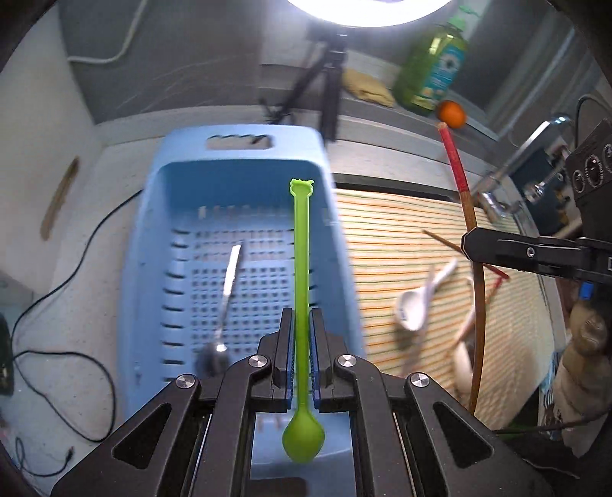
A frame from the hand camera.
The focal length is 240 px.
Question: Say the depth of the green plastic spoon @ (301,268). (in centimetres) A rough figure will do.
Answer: 13

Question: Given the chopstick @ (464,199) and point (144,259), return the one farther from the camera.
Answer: point (144,259)

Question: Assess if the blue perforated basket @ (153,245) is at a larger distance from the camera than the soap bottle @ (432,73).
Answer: No.

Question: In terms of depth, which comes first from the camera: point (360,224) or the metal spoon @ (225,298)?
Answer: metal spoon @ (225,298)

